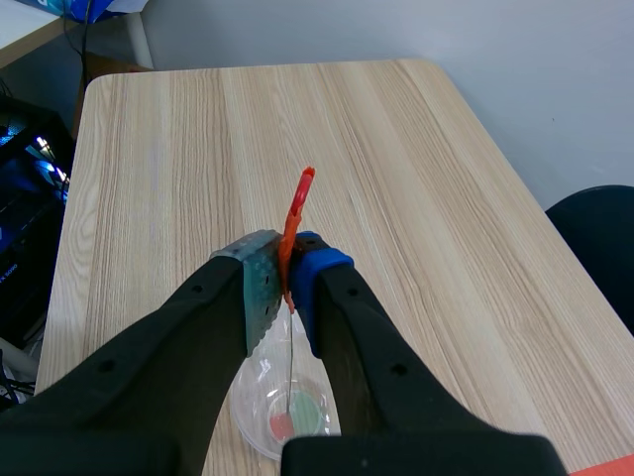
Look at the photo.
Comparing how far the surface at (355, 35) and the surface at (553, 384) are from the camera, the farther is the surface at (355, 35).
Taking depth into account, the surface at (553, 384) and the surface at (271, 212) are 14 inches apart.
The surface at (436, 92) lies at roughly 26 inches from the camera.
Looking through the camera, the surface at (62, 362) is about 14 inches away.
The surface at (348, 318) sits 3 inches from the camera.
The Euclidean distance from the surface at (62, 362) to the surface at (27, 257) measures 32 inches.
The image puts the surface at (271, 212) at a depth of 19 inches.
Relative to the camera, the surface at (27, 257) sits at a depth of 38 inches.
